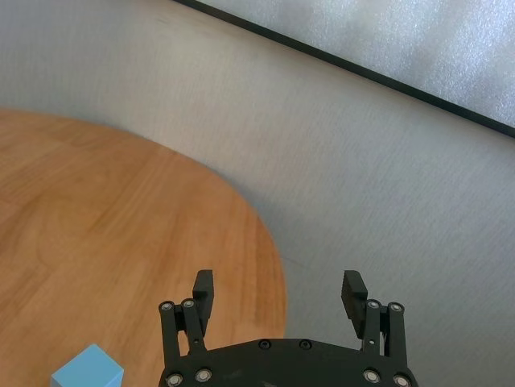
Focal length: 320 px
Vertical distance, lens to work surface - 252 mm
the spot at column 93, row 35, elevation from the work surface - 141 mm
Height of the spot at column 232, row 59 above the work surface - 189 mm
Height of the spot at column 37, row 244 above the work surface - 0 mm
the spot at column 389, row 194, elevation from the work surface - 84 mm
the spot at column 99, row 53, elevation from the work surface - 116 mm
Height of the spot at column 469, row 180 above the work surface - 156 mm
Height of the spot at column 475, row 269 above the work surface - 24 mm
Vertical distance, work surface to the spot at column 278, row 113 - 136 mm
